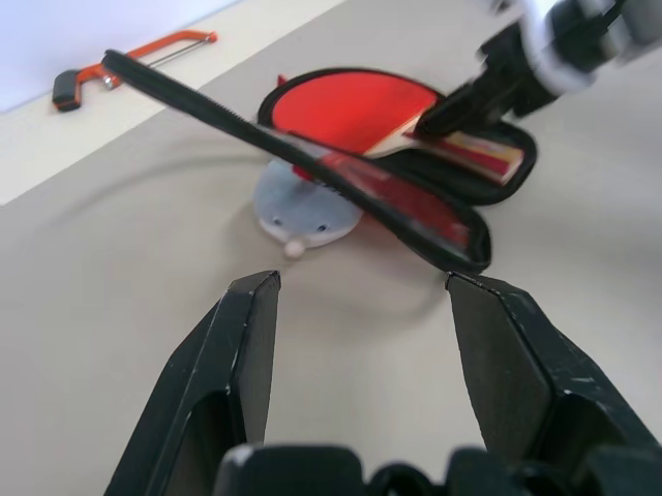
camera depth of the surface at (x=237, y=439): 6.4cm
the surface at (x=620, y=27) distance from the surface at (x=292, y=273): 23.8cm
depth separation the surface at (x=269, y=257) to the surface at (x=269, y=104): 12.2cm
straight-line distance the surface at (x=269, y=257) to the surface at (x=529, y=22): 22.4cm
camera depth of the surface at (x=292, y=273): 27.8cm
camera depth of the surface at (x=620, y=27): 22.3cm
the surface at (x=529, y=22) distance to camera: 24.7cm
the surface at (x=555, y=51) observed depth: 24.3cm
